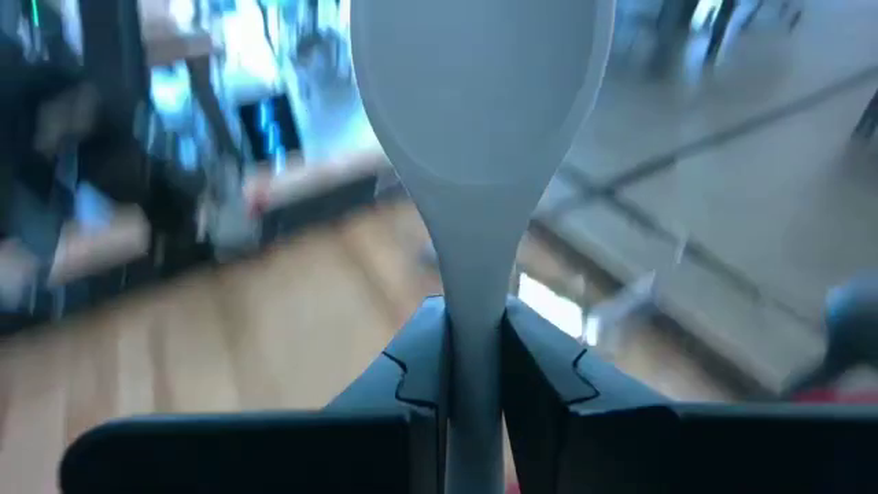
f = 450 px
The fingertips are 257 millimeters off the tabletop.
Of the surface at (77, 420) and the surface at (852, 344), the surface at (77, 420) is lower.
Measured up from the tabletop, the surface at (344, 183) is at 19 millimeters.
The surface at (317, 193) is 19 millimeters above the tabletop.
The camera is 342 millimeters above the tabletop.
